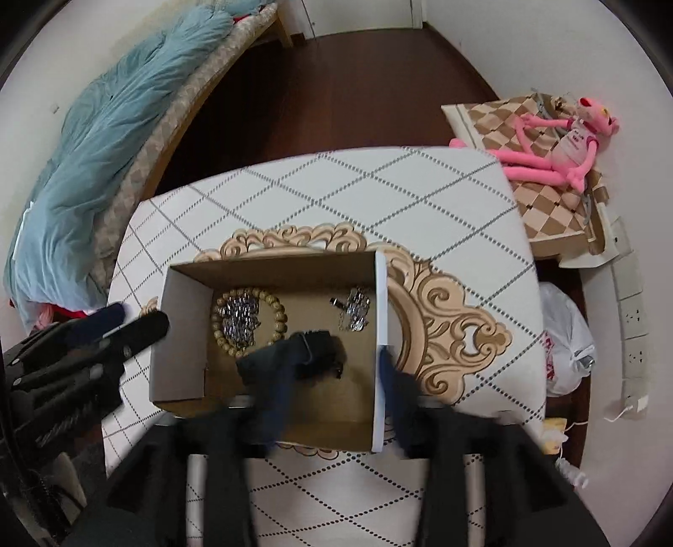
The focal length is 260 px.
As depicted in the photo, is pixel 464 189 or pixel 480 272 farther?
pixel 464 189

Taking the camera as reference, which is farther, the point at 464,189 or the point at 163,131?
the point at 163,131

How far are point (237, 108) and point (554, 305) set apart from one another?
1.597 metres

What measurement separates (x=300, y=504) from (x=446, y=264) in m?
0.257

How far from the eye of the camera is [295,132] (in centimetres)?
92.7

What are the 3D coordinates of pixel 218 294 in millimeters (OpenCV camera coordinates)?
(-117, 8, 243)

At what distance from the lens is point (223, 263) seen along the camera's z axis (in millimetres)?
184

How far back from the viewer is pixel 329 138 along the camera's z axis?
87.7 cm

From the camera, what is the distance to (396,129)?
0.834m

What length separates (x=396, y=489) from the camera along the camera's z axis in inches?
6.47

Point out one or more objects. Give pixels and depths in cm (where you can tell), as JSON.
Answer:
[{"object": "blue quilt", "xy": [105, 147]}, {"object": "white patterned table", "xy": [379, 194], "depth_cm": 24.7}, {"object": "pink plush toy", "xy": [560, 143]}, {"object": "wooden bead bracelet", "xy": [280, 314]}, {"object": "plastic bag", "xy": [564, 349]}, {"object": "open cardboard box", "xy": [181, 337], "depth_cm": 20.0}]

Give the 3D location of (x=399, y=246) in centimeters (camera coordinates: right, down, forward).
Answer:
(5.9, -3.5, 22.7)

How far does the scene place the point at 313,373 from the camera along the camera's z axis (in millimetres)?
201

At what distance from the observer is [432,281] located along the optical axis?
0.212m

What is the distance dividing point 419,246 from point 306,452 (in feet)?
0.680

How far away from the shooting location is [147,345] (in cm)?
10.9

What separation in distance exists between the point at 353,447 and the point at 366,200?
215 mm

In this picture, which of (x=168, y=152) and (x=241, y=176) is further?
(x=168, y=152)
